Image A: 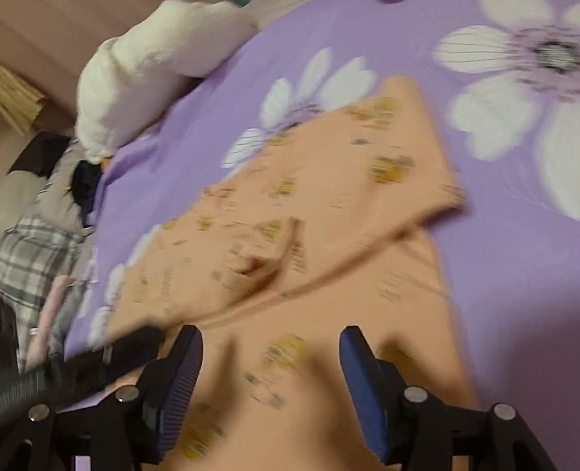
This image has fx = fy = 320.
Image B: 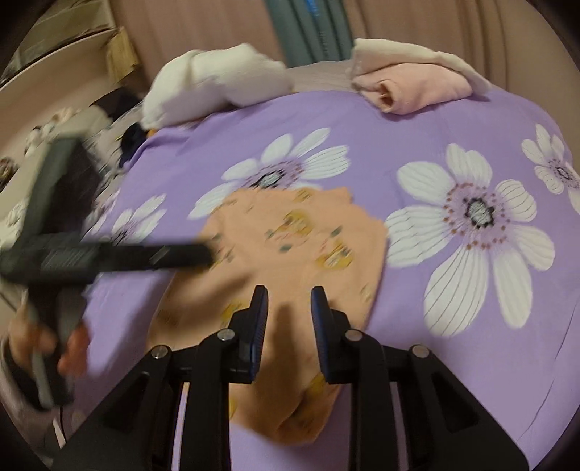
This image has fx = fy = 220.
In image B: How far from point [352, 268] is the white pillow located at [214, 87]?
Around 47.8 cm.
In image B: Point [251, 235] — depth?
Around 22.8 cm.
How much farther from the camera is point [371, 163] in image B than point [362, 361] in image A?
18.9 cm.
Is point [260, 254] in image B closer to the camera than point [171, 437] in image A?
Nope.
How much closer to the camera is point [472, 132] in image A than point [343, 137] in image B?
15.3 cm.
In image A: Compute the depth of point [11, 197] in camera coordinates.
Around 98.8 cm.
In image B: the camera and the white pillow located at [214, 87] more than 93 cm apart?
Nope.
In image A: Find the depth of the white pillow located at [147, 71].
Around 44.6 cm.
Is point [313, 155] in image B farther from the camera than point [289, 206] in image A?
Yep.
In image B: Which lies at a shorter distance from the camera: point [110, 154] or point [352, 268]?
Point [352, 268].
